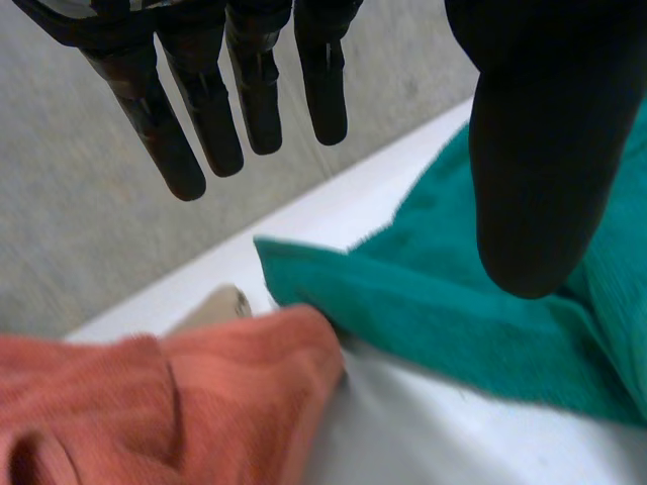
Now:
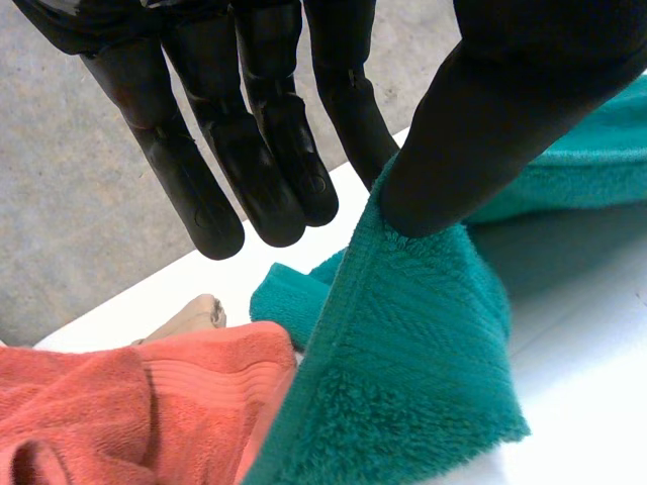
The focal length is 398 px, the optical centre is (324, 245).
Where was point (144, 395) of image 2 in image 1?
[165, 387]
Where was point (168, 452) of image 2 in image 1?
[194, 453]
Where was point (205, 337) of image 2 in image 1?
[230, 328]
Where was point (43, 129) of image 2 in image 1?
[55, 123]
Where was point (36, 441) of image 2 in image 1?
[41, 433]
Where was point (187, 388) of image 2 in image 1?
[213, 382]
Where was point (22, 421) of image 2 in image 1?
[24, 411]
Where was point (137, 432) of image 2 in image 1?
[160, 428]
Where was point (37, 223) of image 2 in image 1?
[47, 222]
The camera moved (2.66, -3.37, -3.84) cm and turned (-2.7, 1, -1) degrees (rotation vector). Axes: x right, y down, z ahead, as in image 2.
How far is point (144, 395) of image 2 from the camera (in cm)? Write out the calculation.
Match in image 1: (165, 387)
Lens distortion: small
Corrected for the turn = (165, 387) rotated by (2.7, -1, 1) degrees = (157, 364)
Parallax in y = 364 - 395 = -31 px
Pixels from centre = 364 - 245 = 119 px
Depth = (focal length * move down - pixels from centre * move ahead) / parallax = (398 * (-3.37) - 119 * (-3.84)) / (-31) = (-1341.26 - (-456.96)) / (-31) = -884.3 / (-31) = 28.5 cm
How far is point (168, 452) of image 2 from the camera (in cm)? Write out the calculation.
Match in image 1: (194, 453)
Lens distortion: small
Corrected for the turn = (194, 453) rotated by (2.7, -1, 1) degrees = (186, 429)
Parallax in y = 429 - 452 = -23 px
Pixels from centre = 429 - 245 = 184 px
Depth = (focal length * move down - pixels from centre * move ahead) / parallax = (398 * (-3.37) - 184 * (-3.84)) / (-23) = (-1341.26 - (-706.56)) / (-23) = -634.7 / (-23) = 27.6 cm
